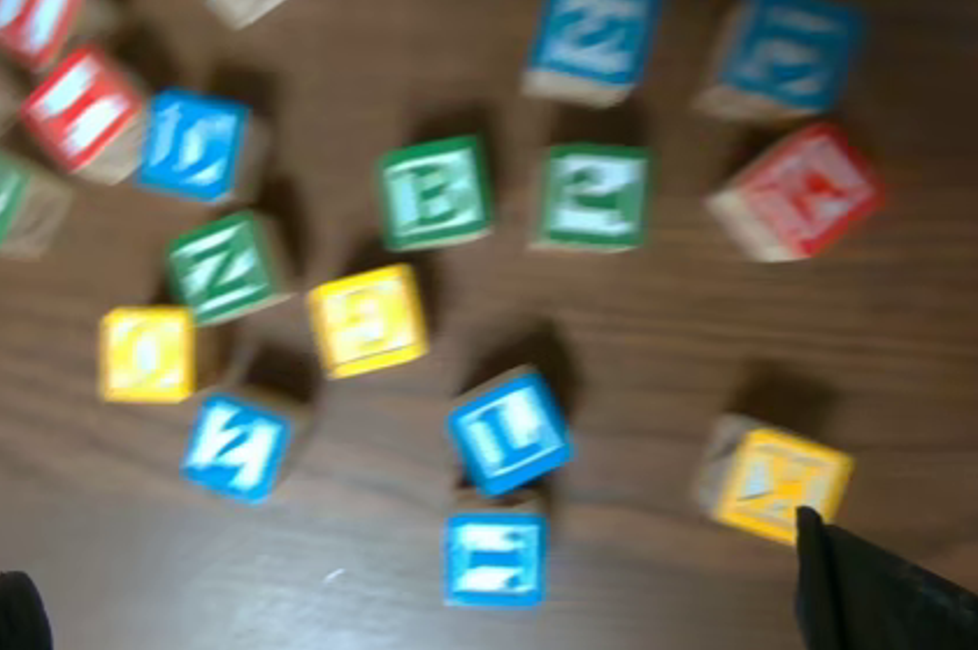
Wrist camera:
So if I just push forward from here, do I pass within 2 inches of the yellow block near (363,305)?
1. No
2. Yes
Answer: 2. Yes
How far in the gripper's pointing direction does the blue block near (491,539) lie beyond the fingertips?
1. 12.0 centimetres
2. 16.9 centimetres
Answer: 1. 12.0 centimetres
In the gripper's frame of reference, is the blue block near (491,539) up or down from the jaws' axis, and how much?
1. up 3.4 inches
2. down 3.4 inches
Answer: 2. down 3.4 inches
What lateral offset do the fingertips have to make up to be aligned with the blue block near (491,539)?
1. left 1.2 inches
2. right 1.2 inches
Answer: 2. right 1.2 inches
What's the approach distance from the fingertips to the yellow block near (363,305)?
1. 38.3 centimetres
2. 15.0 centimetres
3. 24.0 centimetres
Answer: 2. 15.0 centimetres
